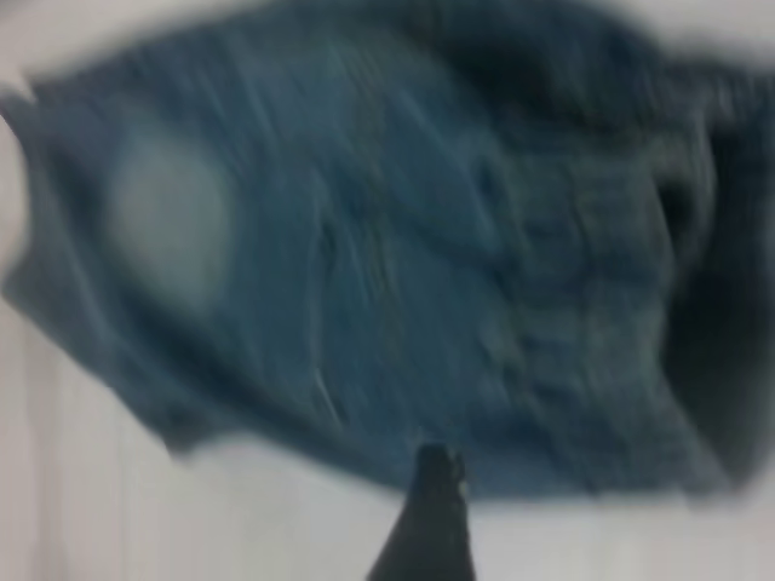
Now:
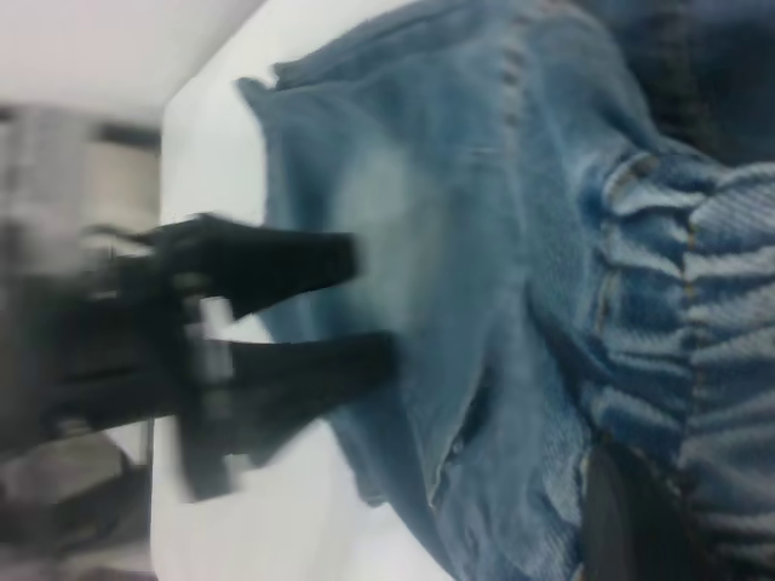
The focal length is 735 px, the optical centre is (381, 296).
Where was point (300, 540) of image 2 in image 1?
[97, 505]
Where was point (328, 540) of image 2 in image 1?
[126, 495]
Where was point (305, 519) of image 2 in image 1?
[99, 484]
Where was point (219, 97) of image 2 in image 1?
out of view
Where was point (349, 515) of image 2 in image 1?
[144, 466]
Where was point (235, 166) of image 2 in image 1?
out of view
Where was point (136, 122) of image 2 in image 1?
out of view
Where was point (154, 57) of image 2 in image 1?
out of view
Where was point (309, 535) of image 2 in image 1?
[105, 497]
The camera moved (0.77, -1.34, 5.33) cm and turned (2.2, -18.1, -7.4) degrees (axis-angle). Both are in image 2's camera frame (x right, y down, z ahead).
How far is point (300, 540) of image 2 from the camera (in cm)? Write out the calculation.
Same point in image 1: (97, 505)
Lens distortion: small
With the camera's turn undone = (97, 505) rotated by (-2.2, 18.1, 7.4) degrees = (316, 498)
Disparity in y = 498 - 540 = -42 px
Pixels from centre = 498 - 296 = 202 px
Depth = (focal length * move down - pixels from centre * move ahead) / disparity = (735 * (-1.34) - 202 * 5.33) / (-42) = (-984.9 - 1076.66) / (-42) = -2061.56 / (-42) = 49.1 cm
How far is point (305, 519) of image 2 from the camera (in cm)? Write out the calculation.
Same point in image 1: (99, 484)
Lens distortion: small
With the camera's turn undone = (99, 484) rotated by (-2.2, 18.1, 7.4) degrees = (320, 479)
Disparity in y = 479 - 519 = -40 px
Pixels from centre = 479 - 296 = 183 px
Depth = (focal length * move down - pixels from centre * move ahead) / disparity = (735 * (-1.34) - 183 * 5.33) / (-40) = (-984.9 - 975.39) / (-40) = -1960.29 / (-40) = 49.0 cm
